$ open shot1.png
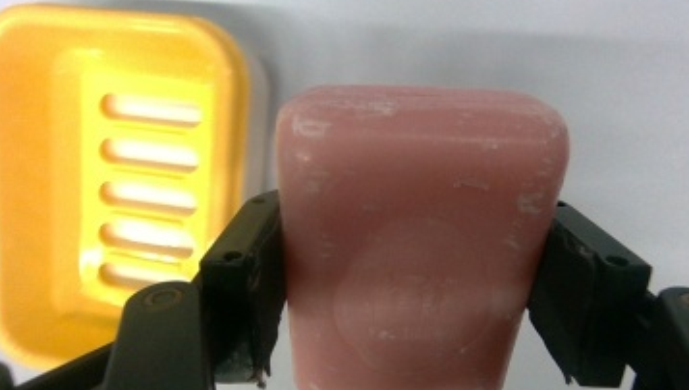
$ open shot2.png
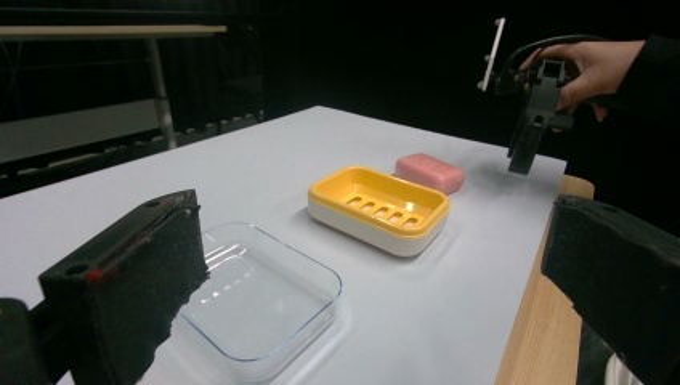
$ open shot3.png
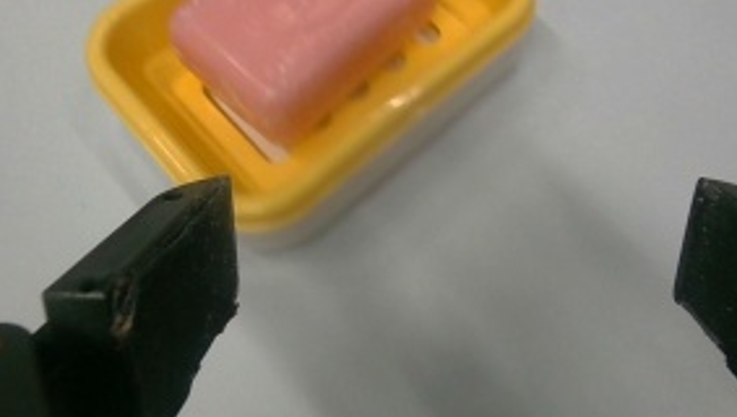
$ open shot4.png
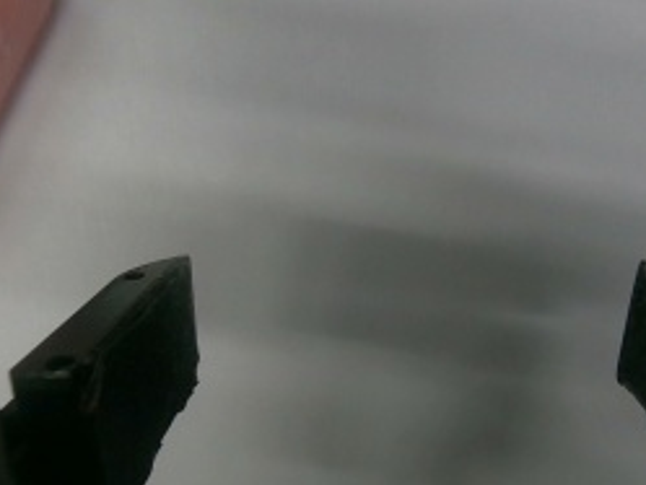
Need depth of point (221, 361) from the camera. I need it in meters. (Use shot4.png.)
~0.134 metres.
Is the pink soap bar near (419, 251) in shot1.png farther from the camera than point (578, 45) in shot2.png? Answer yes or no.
No.
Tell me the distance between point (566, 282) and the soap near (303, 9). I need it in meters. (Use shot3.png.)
~0.119 metres.
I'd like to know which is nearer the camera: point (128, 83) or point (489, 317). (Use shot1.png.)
Point (489, 317).
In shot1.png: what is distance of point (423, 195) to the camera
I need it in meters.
~0.068 metres.
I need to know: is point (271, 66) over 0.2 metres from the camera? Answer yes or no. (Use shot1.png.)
No.
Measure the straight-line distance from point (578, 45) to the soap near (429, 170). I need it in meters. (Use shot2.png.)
~0.217 metres.
